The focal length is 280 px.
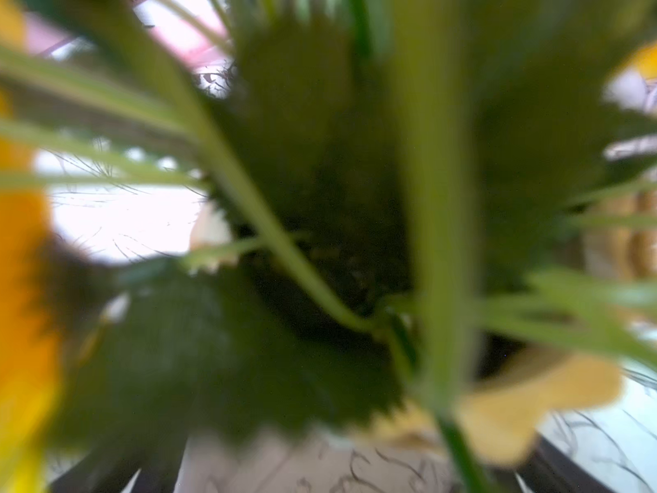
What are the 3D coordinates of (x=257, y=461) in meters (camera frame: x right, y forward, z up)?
(-0.024, 0.096, -0.069)

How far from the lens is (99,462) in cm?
6.1

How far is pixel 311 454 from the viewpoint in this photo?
0.320 ft

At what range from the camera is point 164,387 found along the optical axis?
0.077 m

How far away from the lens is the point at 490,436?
0.085 m

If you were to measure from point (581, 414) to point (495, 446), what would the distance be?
47 millimetres

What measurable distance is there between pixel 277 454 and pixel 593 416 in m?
0.118

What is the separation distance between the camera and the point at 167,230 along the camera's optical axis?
0.447 ft

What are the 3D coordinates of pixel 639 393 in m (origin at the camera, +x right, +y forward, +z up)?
(0.123, 0.109, -0.054)

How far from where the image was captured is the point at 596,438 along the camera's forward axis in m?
0.102

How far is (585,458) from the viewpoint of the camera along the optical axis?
0.325 ft

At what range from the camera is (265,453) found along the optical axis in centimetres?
9.8

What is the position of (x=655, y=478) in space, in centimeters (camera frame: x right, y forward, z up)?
(11.4, 9.7, -7.5)

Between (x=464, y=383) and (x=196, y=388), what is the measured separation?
74 millimetres

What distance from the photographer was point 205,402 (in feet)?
0.263
